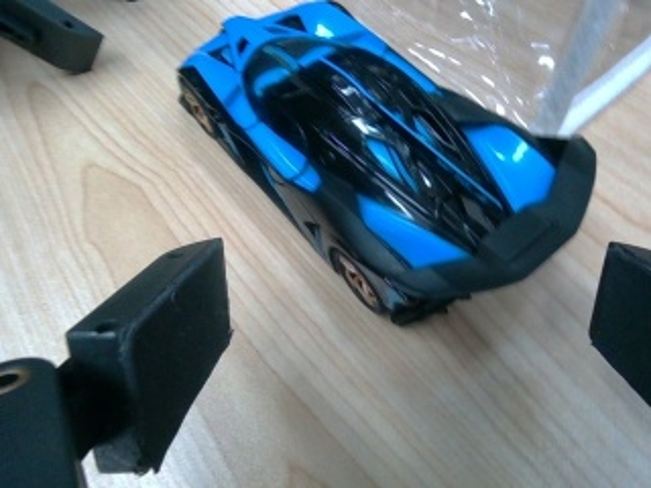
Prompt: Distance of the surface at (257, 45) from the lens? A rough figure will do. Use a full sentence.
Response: The surface at (257, 45) is at a depth of 15cm.

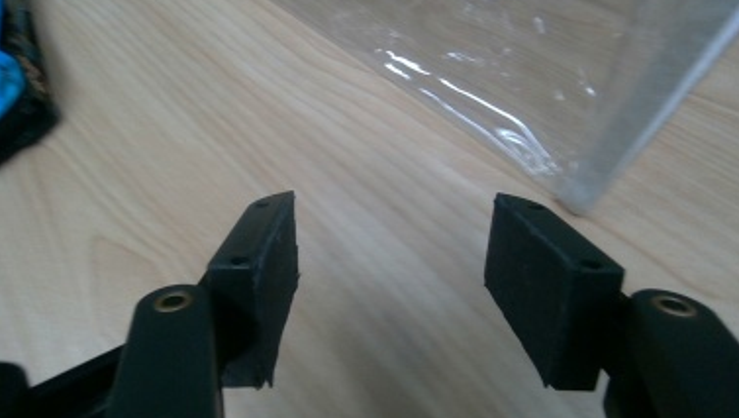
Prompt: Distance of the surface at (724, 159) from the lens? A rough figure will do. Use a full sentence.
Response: The surface at (724, 159) is at a depth of 16cm.

